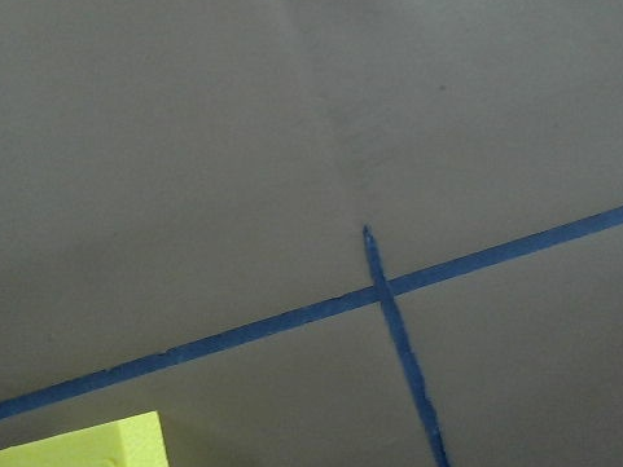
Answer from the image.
Query: For this image, is the spot at pixel (144, 111) less than 23 centimeters away from the camera?
Result: no
Query: How far does the camera sit from the spot at pixel (504, 175)? Round it. Tell me briefly.
Result: The camera is 36 centimeters from the spot at pixel (504, 175).
Query: Which one's further back, the spot at pixel (593, 370) or the spot at pixel (297, 42)? Tell me briefly.
Result: I think the spot at pixel (297, 42).
Query: What distance separates the spot at pixel (218, 128) from the camera? Round it. Tell me briefly.
Result: Around 38 centimeters.
Query: From this vantage point, how far off is the spot at pixel (162, 109)? Round it. Tell me briefly.
Result: Somewhere near 38 centimeters.
Query: What depth would a depth sensor at the camera report for the spot at pixel (99, 145)? Round it. Tell me briefly.
Result: It's about 38 centimeters away.
Query: I want to know how far the spot at pixel (218, 128) is from the spot at pixel (504, 175). Round it. Tell me briefly.
Result: Close to 18 centimeters.
Query: Kindly provide the distance between the spot at pixel (297, 42) and the spot at pixel (593, 370). Round it. Tell me briefly.
Result: The distance is about 27 centimeters.
